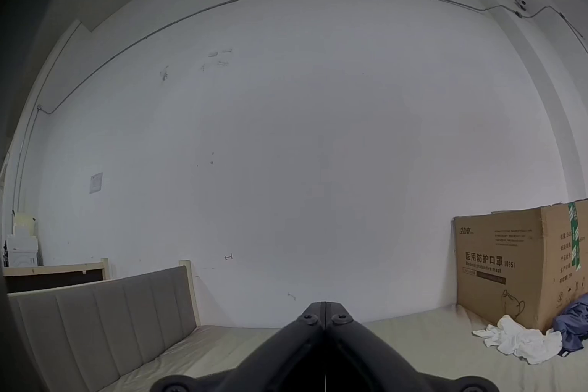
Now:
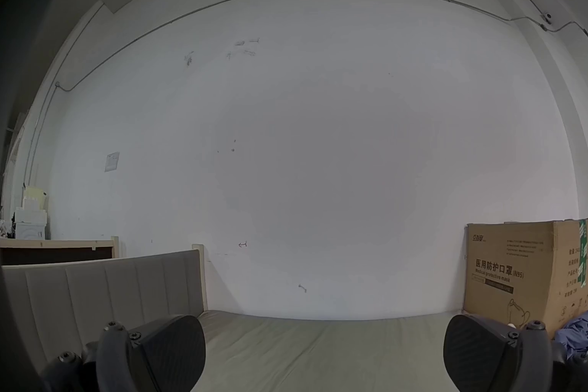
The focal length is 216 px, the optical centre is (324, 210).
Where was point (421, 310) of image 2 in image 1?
[414, 308]
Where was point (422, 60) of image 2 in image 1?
[396, 57]
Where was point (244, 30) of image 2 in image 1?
[216, 41]
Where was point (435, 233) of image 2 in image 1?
[420, 229]
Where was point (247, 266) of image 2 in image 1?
[235, 278]
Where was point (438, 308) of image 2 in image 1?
[432, 304]
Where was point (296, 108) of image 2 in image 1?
[271, 115]
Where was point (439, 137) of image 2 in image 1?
[418, 132]
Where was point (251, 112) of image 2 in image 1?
[227, 123]
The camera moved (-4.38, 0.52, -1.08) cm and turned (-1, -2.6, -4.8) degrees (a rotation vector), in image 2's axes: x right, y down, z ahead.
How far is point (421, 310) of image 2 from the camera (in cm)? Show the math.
In image 1: (414, 308)
Lens distortion: too large to triangulate
Estimated depth ≈ 104.1 cm
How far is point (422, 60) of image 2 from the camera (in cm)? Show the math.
In image 1: (396, 57)
Lens distortion: too large to triangulate
Estimated depth ≈ 115.9 cm
